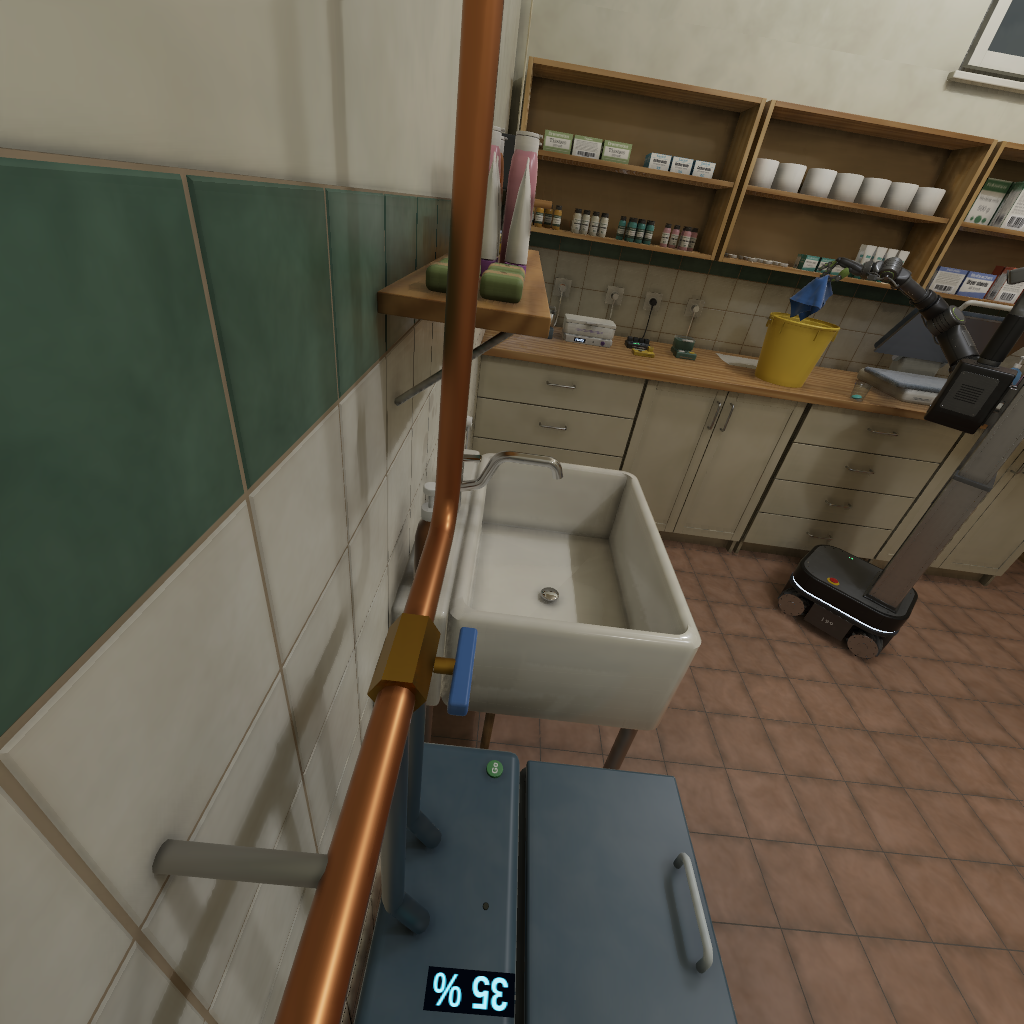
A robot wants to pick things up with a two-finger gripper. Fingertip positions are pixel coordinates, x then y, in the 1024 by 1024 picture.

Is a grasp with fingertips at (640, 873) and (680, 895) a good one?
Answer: No

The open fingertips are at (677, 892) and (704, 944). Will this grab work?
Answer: No

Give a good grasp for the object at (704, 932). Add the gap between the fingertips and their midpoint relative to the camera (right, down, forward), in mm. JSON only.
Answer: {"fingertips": [[667, 908], [713, 919]], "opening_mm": 56, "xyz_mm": [215, 485, 569]}

